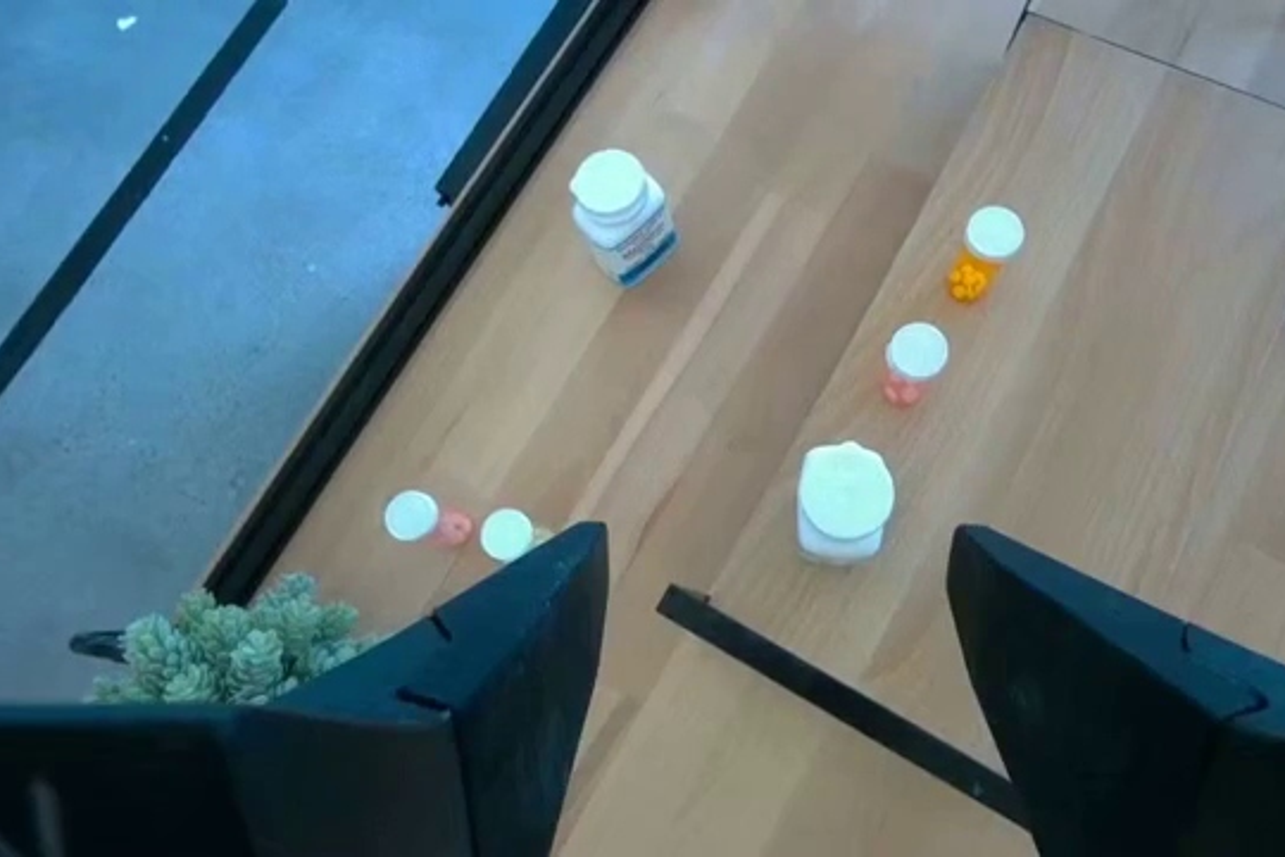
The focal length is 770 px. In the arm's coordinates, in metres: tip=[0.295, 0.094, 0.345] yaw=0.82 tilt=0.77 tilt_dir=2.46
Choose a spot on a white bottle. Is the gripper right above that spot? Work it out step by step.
White bottle: pixel (624, 224)
Going straight down, the gripper lands at: (774, 688)
Offset right in the image ≈ -0.074 m
Offset up in the image ≈ 0.257 m
Image right, in the arm's axes = (cos(yaw), sin(yaw)) = (cos(0.82), sin(0.82)) = (0.682, 0.731)
Image up, in the arm's axes = (-sin(yaw), cos(yaw)) = (-0.731, 0.682)
Move = offset right × image right + offset up × image up = -0.074 × (0.682, 0.731) + 0.257 × (-0.731, 0.682) = (-0.238, 0.121) m
Goal = tip + move = (0.295, 0.094) + (-0.238, 0.121) = (0.057, 0.215) m
Distance to move = √((-0.238)² + 0.121²) = 0.267 m
Lined up (within 0.02 m)? 0.267 ≥ 0.02, so no
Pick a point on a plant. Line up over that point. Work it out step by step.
Plant: pixel (222, 653)
Going straight down, the gripper lands at: (774, 688)
Offset right in the image ≈ -0.244 m
Offset up in the image ≈ 0.023 m
Image right, in the arm's axes = (cos(yaw), sin(yaw)) = (cos(0.82), sin(0.82)) = (0.682, 0.731)
Image up, in the arm's axes = (-sin(yaw), cos(yaw)) = (-0.731, 0.682)
Move = offset right × image right + offset up × image up = -0.244 × (0.682, 0.731) + 0.023 × (-0.731, 0.682) = (-0.183, -0.163) m
Goal = tip + move = (0.295, 0.094) + (-0.183, -0.163) = (0.112, -0.069) m
Distance to move = √((-0.183)² + (-0.163)²) = 0.245 m
Lined up already (within 0.02 m)? 0.245 ≥ 0.02, so no
